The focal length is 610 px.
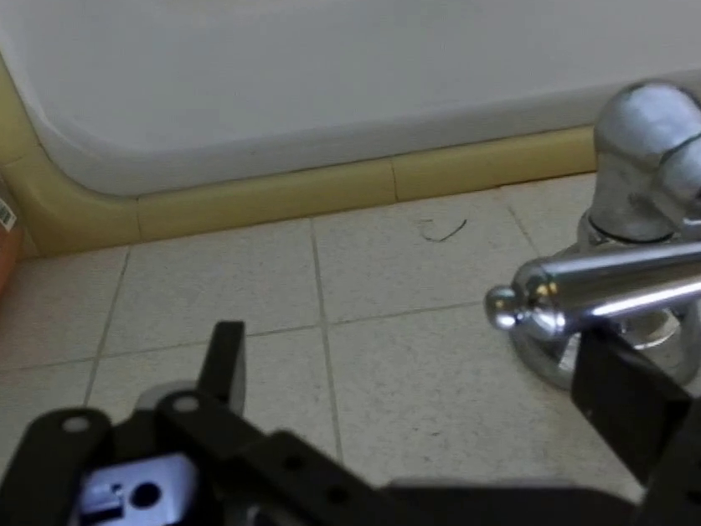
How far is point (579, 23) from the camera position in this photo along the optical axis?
361 millimetres

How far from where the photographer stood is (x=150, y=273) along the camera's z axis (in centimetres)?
33.0

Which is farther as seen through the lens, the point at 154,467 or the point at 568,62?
the point at 568,62

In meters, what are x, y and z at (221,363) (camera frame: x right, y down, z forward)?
(-0.028, 0.022, 0.132)

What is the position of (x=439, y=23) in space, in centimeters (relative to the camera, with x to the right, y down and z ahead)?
(4.8, -13.3, 35.0)

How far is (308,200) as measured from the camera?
0.359 m

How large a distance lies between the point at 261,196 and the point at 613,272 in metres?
0.243

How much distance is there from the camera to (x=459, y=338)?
27.1 centimetres

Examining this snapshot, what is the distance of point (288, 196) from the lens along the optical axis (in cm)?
35.9

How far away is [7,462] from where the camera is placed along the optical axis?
0.238 m

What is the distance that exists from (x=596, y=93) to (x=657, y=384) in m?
0.276

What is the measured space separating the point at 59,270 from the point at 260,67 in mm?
164

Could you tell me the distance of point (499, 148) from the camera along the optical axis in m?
0.364

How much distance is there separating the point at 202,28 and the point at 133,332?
0.170 meters

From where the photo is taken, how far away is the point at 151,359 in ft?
0.909

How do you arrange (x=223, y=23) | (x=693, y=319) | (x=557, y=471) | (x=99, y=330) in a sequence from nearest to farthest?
1. (x=557, y=471)
2. (x=693, y=319)
3. (x=99, y=330)
4. (x=223, y=23)

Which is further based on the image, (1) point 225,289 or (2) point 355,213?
(2) point 355,213
